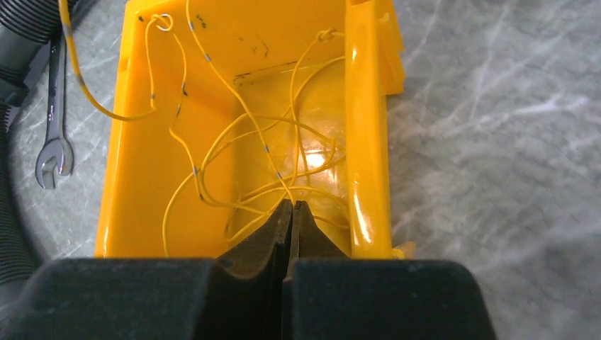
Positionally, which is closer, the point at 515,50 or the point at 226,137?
the point at 515,50

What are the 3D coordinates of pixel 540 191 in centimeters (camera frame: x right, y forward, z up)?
(10.3, 13.4, -1.0)

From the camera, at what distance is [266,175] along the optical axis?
0.609 feet

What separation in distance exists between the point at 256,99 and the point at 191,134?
0.049m

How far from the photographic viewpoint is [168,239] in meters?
0.148

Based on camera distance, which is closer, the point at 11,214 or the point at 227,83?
the point at 227,83

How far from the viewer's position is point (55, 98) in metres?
0.305

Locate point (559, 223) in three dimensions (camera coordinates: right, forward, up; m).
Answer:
(0.108, 0.129, -0.023)

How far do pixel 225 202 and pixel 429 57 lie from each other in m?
0.140

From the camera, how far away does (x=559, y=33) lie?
14.1 centimetres

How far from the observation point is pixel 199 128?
0.172 metres

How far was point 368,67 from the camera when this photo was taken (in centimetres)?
9.6

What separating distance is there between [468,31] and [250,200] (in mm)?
150

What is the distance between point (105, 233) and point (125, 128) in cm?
4.6

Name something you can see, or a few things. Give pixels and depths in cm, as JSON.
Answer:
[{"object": "black corrugated hose", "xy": [12, 210], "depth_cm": 29.5}]

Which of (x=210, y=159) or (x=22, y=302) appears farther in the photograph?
(x=210, y=159)

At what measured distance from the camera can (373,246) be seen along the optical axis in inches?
3.36

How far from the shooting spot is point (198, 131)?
0.171 metres
